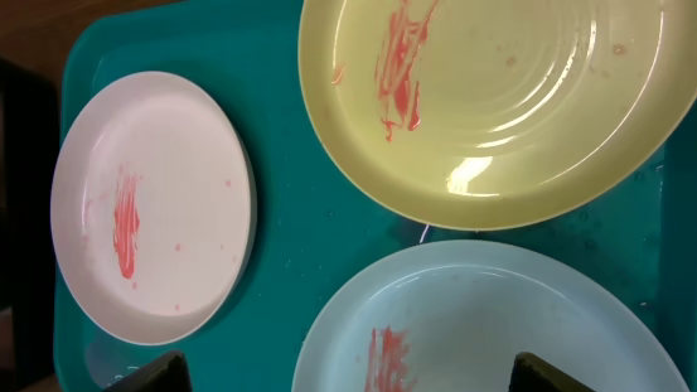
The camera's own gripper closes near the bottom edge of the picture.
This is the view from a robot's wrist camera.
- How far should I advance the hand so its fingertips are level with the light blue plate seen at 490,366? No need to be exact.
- 9 cm
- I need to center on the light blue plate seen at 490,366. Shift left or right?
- right
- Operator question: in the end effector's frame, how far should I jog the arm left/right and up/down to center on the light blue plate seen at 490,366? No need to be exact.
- right 7 cm; down 8 cm
